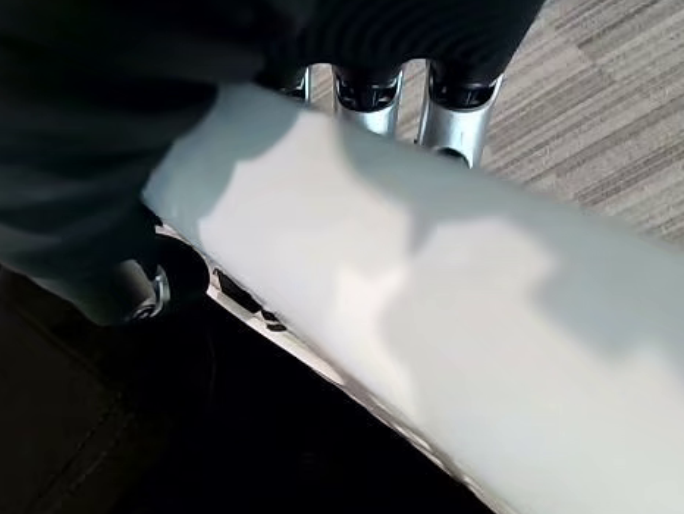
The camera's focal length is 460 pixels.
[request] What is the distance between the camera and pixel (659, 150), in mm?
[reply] 690 millimetres
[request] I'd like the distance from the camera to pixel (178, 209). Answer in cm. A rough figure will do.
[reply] 8 centimetres
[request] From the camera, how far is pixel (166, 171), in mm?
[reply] 78 millimetres
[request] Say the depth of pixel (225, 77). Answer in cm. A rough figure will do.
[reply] 7 centimetres
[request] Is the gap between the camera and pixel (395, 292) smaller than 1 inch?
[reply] No
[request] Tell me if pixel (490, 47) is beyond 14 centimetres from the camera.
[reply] No
